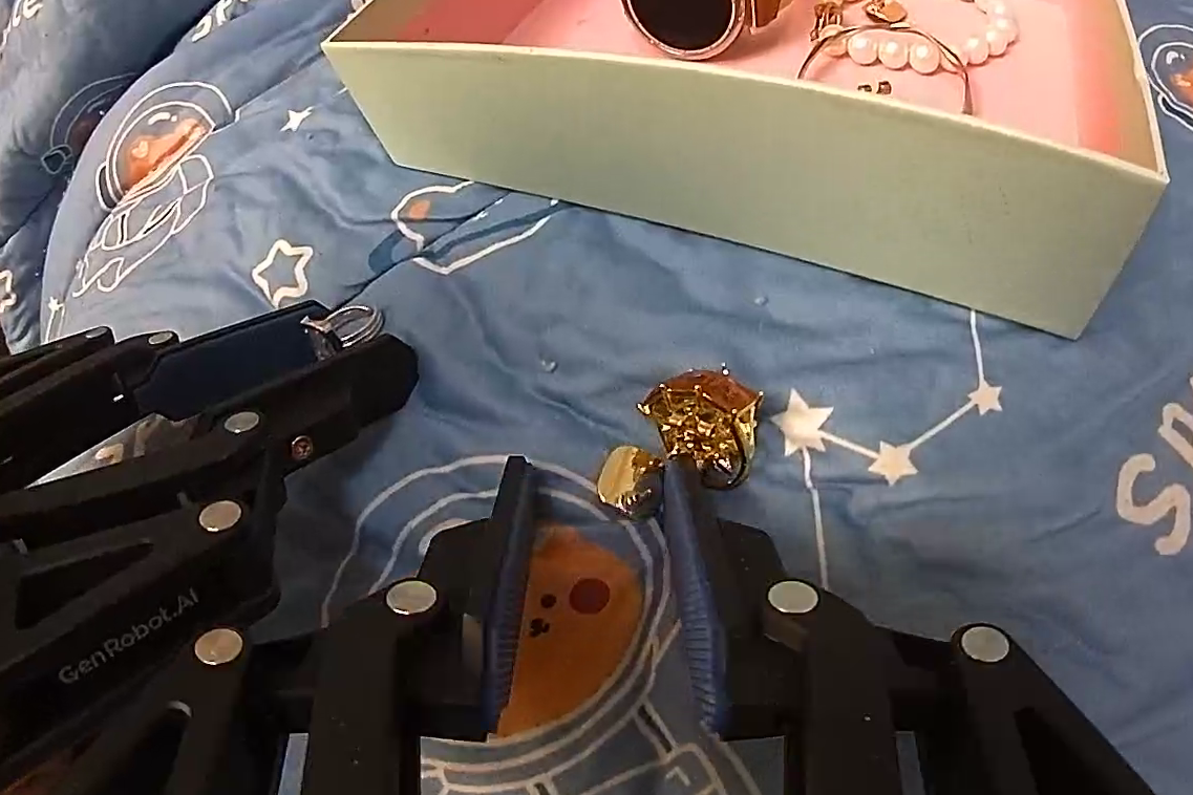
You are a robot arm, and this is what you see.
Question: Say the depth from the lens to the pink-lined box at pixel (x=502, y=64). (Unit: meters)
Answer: 0.133 meters

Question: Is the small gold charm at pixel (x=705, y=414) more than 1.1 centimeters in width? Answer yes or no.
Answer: Yes

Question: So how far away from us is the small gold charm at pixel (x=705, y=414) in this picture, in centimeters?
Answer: 11.9 centimeters

